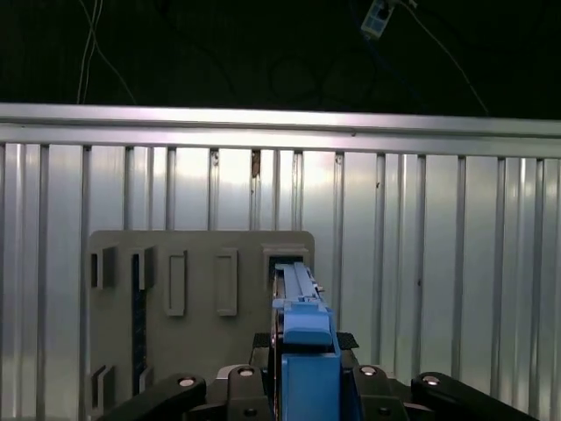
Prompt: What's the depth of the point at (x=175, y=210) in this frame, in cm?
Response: 32.8cm

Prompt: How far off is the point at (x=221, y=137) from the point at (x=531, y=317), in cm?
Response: 35.2cm

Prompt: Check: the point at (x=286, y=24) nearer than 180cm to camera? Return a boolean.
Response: true

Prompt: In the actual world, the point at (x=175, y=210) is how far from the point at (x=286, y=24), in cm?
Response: 104.2cm

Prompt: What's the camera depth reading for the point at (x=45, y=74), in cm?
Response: 115.3cm

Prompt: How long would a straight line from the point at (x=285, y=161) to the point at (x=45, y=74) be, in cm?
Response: 121.2cm

